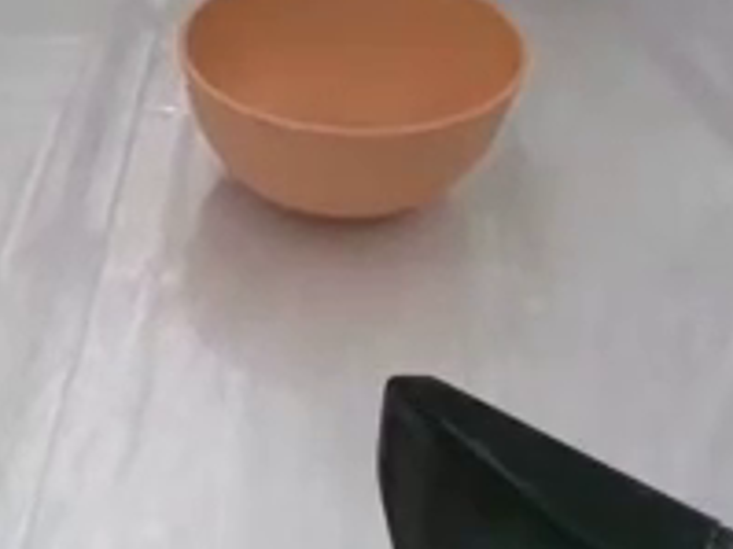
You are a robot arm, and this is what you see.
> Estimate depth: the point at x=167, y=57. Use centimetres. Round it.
Approximately 64 centimetres
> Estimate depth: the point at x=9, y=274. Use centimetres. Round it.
Approximately 50 centimetres
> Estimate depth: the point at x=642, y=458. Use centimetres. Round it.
Approximately 46 centimetres
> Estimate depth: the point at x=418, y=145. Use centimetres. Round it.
Approximately 49 centimetres
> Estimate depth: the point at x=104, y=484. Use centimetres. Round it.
Approximately 43 centimetres
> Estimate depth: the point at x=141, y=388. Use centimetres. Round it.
Approximately 46 centimetres
